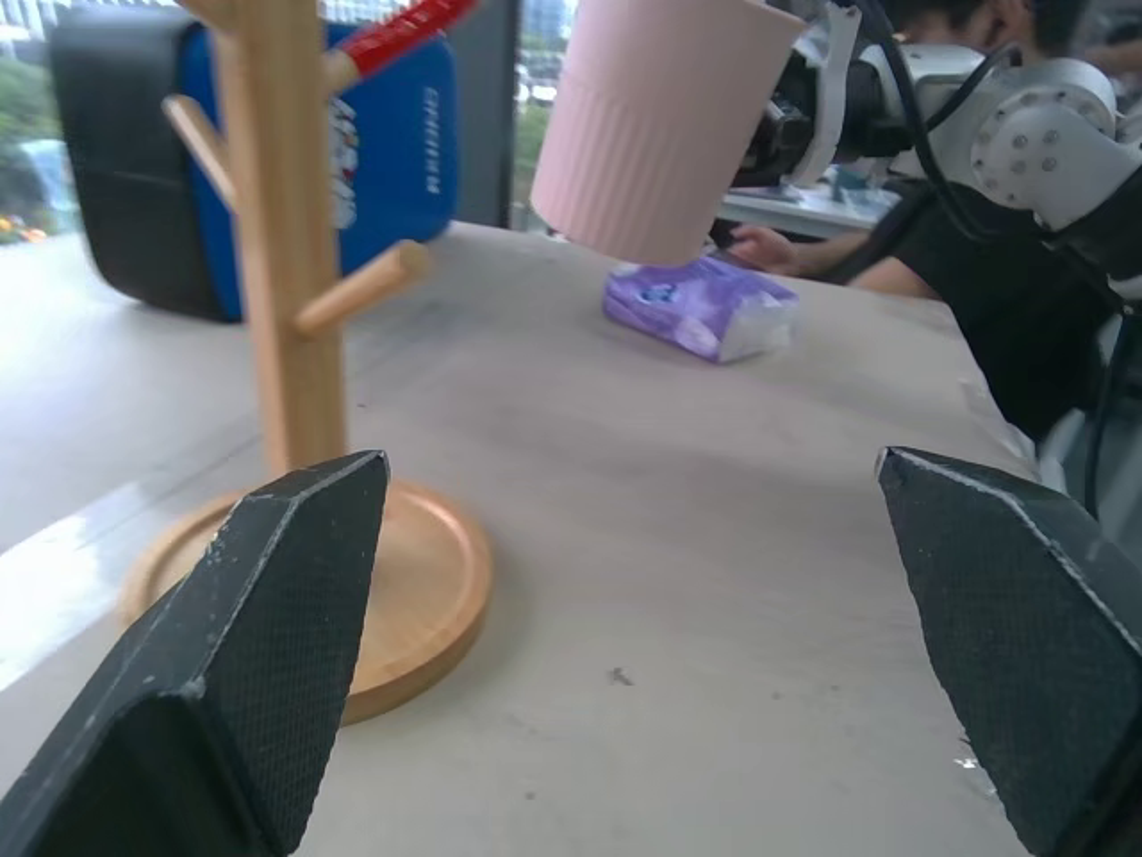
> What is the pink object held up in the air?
It is a pink cup with a ribbed lower part.
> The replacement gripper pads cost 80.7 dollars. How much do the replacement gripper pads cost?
The replacement gripper pads cost 80.7 dollars.
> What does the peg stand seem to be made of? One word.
Wood
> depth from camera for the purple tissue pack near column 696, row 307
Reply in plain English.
That's 49.5 centimeters.
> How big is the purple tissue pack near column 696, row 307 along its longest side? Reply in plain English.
I'd put the purple tissue pack near column 696, row 307 at 14.4 centimeters.
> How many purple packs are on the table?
There is one purple pack on the table.
